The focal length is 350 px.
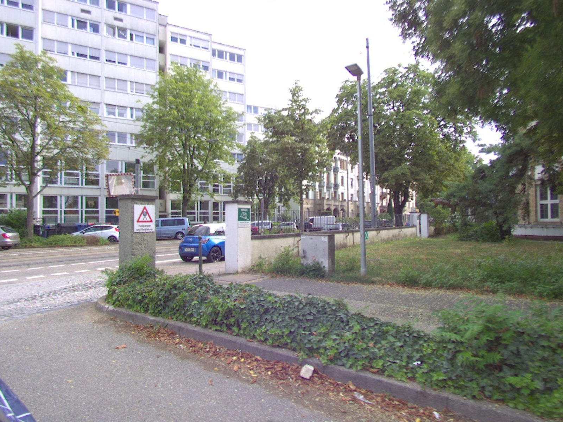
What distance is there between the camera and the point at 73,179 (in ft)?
115

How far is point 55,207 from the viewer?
38.1 m

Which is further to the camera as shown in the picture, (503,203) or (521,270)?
(503,203)

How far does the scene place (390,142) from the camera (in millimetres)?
31633

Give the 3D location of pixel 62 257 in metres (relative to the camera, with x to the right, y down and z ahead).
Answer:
(-9.95, 2.05, 15.76)

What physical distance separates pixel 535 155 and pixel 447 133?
726 inches

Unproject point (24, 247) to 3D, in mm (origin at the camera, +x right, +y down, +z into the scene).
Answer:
(-16655, 2302, 22383)

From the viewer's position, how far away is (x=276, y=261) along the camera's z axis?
355 inches

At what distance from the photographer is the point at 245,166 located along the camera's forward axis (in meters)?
42.5

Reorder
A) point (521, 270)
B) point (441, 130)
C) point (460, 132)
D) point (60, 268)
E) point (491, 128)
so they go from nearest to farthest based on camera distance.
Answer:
point (521, 270), point (491, 128), point (60, 268), point (460, 132), point (441, 130)

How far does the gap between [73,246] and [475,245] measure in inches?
912

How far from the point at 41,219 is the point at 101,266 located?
26704mm

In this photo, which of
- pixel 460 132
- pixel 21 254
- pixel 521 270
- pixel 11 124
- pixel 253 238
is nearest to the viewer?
pixel 521 270

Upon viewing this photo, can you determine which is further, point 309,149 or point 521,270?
point 309,149

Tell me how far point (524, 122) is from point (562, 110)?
2.65 metres

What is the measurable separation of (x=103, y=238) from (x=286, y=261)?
2063 centimetres

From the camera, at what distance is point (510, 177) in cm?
1614

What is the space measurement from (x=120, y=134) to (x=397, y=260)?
34861 millimetres

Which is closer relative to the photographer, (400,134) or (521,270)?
(521,270)

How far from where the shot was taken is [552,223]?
1972cm

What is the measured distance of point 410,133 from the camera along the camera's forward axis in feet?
95.6

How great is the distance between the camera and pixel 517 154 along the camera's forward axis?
52.4 feet

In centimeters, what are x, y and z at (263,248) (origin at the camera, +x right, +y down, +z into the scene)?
(-53, 105, 1003)
